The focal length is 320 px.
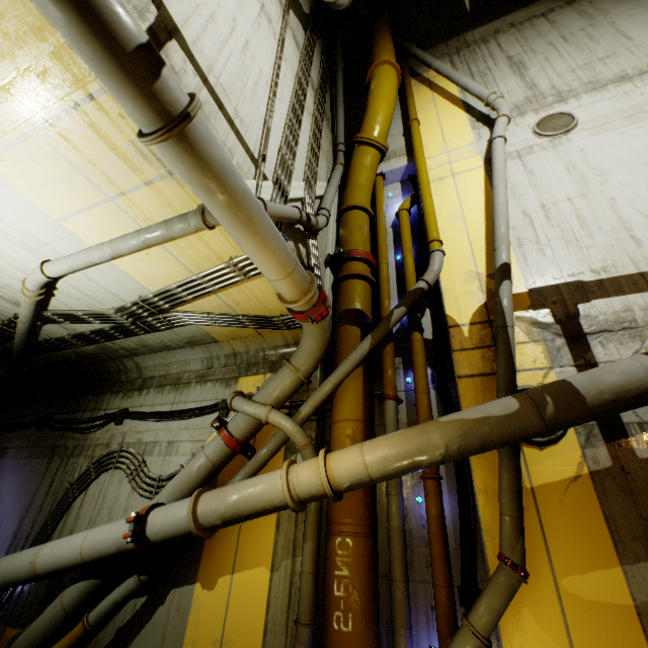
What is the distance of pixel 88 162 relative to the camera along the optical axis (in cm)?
362

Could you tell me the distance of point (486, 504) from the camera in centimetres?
421

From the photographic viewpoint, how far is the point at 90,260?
462 cm

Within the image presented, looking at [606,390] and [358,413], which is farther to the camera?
[358,413]

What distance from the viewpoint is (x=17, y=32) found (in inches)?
105

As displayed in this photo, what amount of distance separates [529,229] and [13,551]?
487 inches

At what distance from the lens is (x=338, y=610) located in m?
4.03

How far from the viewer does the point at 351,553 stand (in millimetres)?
4301

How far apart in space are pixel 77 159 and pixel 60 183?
0.53 metres

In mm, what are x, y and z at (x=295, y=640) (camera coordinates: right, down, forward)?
(-362, 3971, 4066)

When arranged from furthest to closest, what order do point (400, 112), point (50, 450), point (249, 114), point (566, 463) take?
point (400, 112)
point (50, 450)
point (249, 114)
point (566, 463)

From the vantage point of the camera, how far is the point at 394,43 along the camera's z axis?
10.9 m

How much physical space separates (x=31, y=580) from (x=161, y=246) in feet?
18.3

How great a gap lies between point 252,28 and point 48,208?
4546mm

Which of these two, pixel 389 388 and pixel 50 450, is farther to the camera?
pixel 50 450

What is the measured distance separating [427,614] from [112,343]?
25.6ft

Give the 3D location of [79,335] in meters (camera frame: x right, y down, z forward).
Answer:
(-5.28, 0.25, 7.00)

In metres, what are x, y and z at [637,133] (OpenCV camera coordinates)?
(6.02, -3.67, 6.23)

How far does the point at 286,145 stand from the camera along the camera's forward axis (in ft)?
19.1

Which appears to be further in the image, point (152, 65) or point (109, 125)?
point (109, 125)

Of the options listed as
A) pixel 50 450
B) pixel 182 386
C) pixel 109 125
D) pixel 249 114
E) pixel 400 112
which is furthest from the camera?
pixel 400 112

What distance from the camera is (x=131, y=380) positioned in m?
8.27

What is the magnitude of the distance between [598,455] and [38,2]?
22.1 feet
